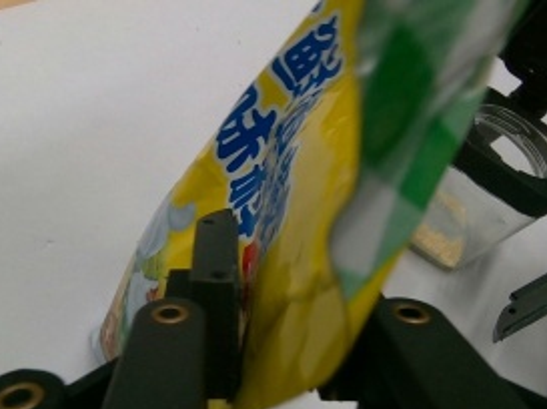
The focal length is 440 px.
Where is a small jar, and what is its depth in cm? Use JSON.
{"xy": [505, 185], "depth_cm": 22.8}
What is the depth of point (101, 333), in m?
0.20
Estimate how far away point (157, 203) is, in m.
0.25
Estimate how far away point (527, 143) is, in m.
0.26
